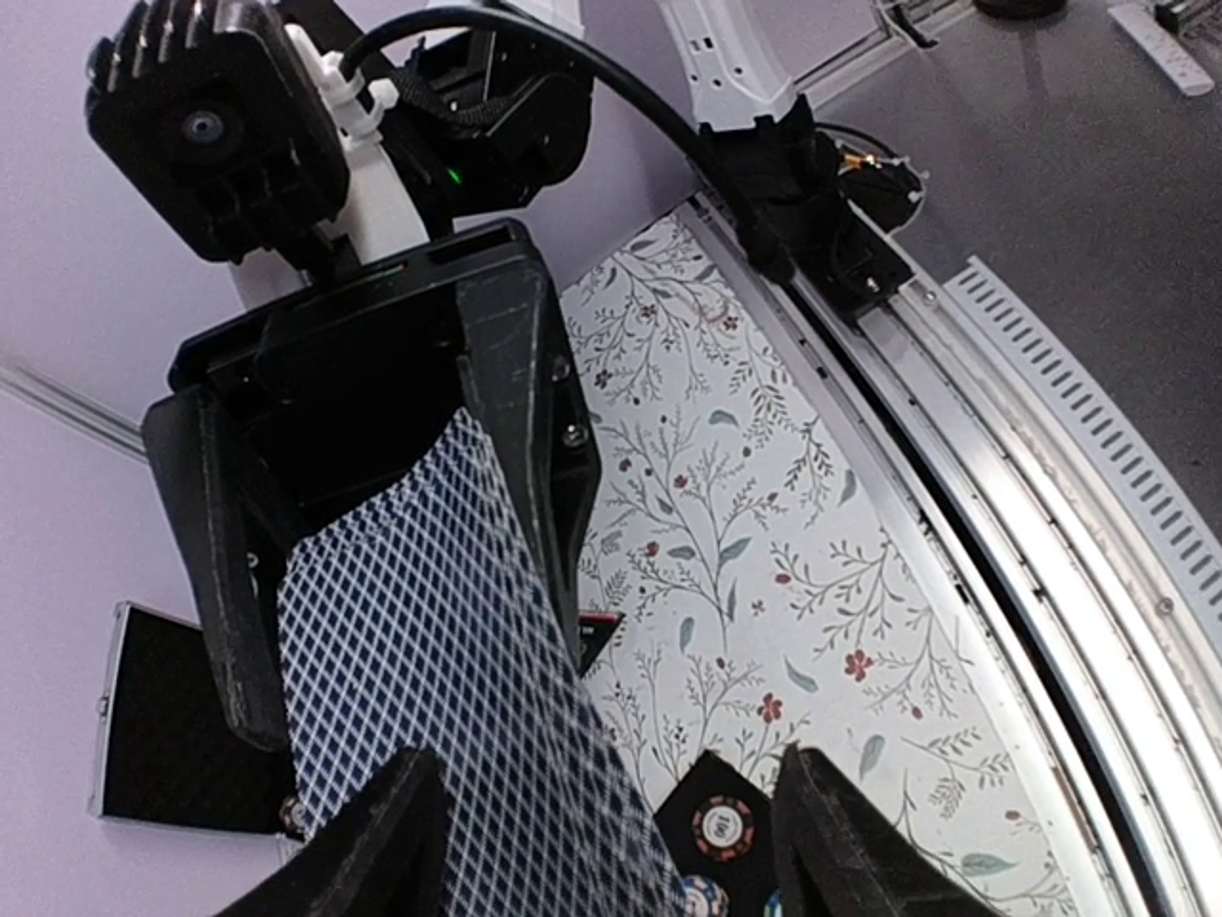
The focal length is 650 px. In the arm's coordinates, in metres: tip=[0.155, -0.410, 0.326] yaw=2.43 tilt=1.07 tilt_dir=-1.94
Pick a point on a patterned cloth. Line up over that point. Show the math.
Patterned cloth: pixel (422, 640)
Where the gripper would land: (608, 780)
Error right in the image ≈ -0.023 m
Error up in the image ≈ 0.022 m
Image right, in the arm's axes = (cos(yaw), sin(yaw)) = (cos(2.43), sin(2.43)) = (-0.757, 0.653)
Image up, in the arm's axes = (-sin(yaw), cos(yaw)) = (-0.653, -0.757)
Move = error right × image right + error up × image up = -0.023 × (-0.757, 0.653) + 0.022 × (-0.653, -0.757) = (0.003, -0.032) m
New position = tip + move = (0.155, -0.410) + (0.003, -0.032) = (0.158, -0.442) m
Length of the move = √(0.003² + (-0.032)²) = 0.032 m
Lined up before moving (within 0.02 m)? 0.032 ≥ 0.02, so no
